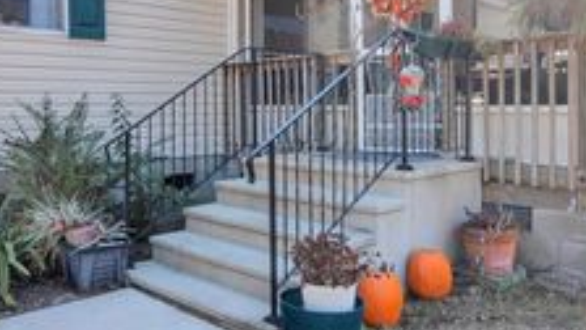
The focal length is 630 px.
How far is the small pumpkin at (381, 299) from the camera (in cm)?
343.2
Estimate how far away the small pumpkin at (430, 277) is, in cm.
387.3
